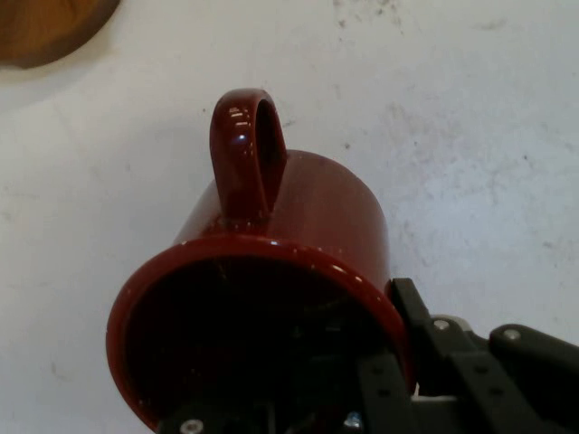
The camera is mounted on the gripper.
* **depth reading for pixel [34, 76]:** 13.8 inches
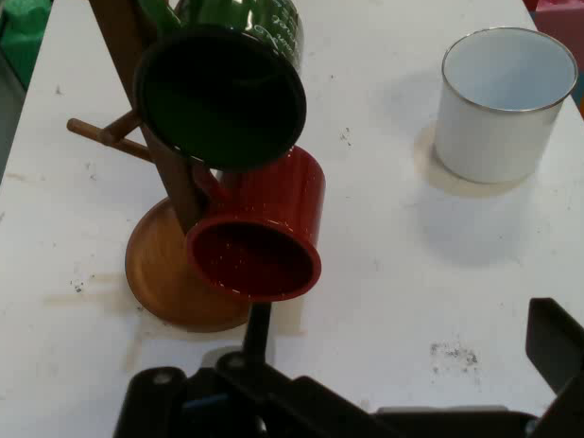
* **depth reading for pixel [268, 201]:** 15.5 inches
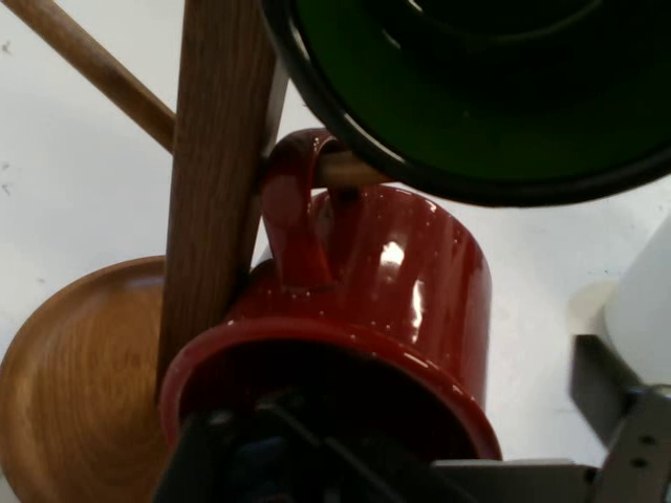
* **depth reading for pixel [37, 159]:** 14.5 inches
